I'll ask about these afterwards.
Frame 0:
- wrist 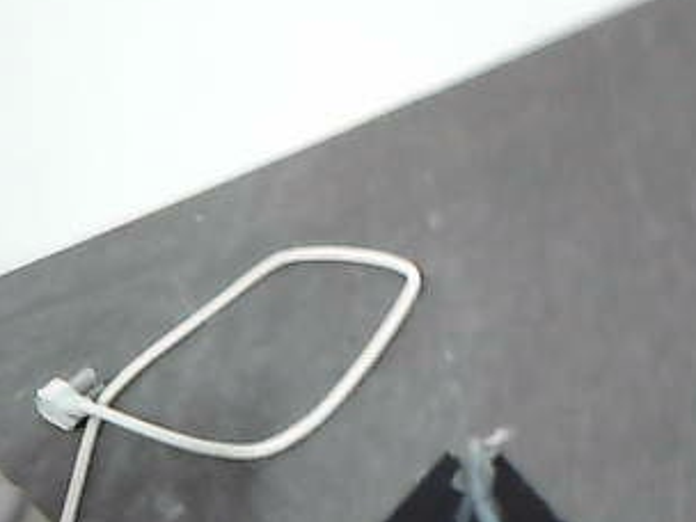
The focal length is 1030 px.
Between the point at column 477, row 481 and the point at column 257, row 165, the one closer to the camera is the point at column 477, row 481.
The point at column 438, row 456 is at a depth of 19.9 inches.
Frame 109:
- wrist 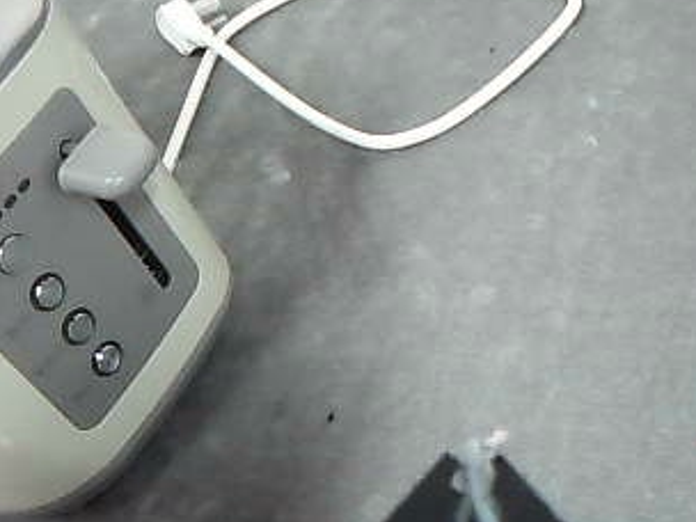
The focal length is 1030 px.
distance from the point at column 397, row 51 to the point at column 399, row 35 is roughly 0.6 inches
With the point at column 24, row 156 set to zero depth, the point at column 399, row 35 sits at 9.1 inches.
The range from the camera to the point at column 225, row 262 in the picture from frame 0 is 30.5 inches.
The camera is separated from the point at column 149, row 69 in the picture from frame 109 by 26.1 inches.
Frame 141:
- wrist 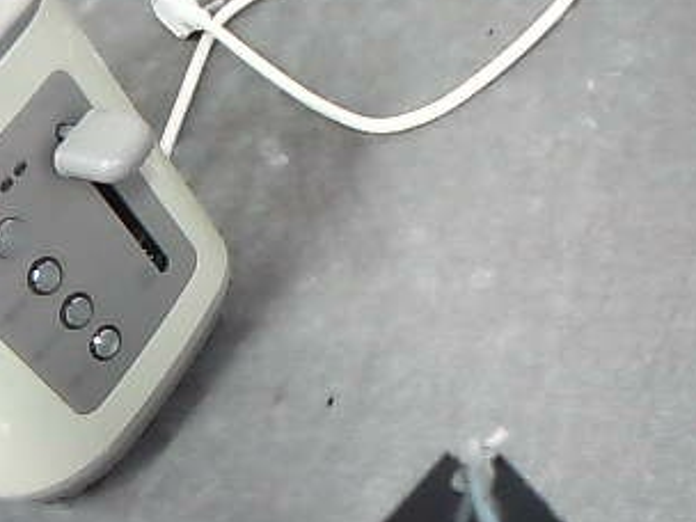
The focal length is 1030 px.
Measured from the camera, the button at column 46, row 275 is 15.3 inches away.
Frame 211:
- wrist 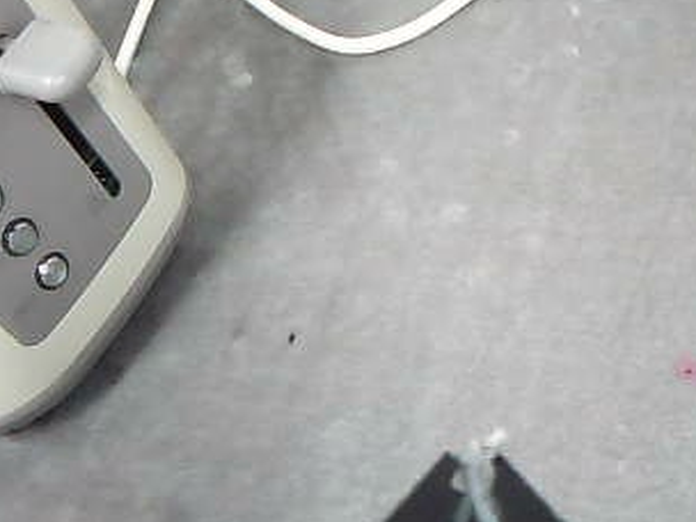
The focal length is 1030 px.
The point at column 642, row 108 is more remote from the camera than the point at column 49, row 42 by 3.3 inches.
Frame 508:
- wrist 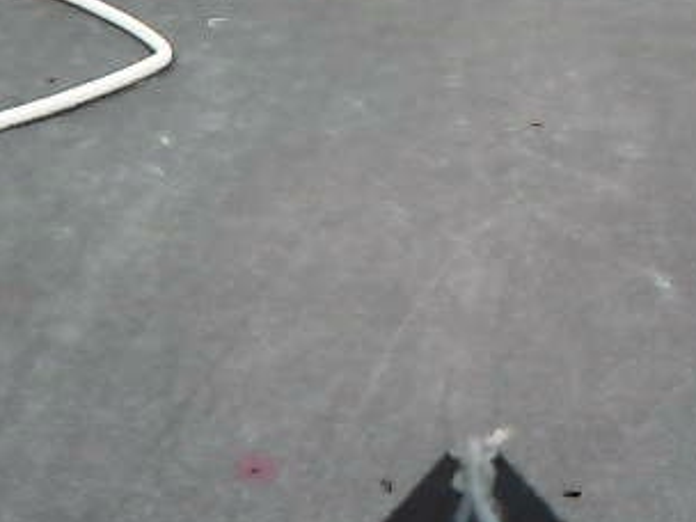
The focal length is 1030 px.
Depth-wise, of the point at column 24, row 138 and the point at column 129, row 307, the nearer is the point at column 129, row 307.
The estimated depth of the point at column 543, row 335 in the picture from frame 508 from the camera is 13.8 inches.
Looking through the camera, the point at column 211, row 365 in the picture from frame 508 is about 13.0 inches away.
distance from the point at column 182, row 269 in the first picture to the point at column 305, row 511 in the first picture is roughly 12.5 inches
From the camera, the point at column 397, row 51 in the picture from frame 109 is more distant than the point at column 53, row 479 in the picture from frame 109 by 6.9 inches.
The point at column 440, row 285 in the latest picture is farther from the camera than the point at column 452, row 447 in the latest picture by 2.8 inches.
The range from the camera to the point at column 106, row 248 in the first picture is 35.2 inches.
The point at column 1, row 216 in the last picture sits 15.7 inches from the camera.
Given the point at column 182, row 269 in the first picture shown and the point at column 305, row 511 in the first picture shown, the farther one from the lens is the point at column 182, row 269 in the first picture shown.
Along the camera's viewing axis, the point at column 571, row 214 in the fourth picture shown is 16.4 inches out.
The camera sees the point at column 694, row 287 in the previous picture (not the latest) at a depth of 14.9 inches.
